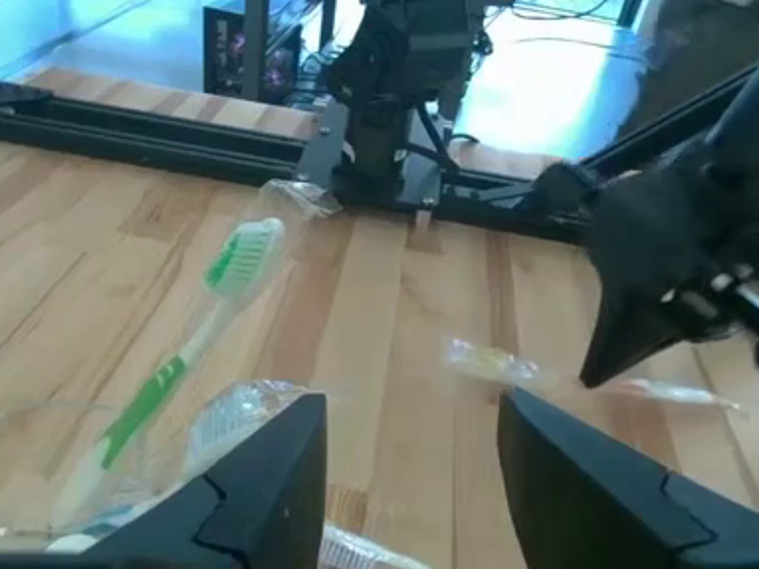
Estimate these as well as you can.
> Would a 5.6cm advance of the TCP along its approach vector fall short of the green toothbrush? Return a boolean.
true
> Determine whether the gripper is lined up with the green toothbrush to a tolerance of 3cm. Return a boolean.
false
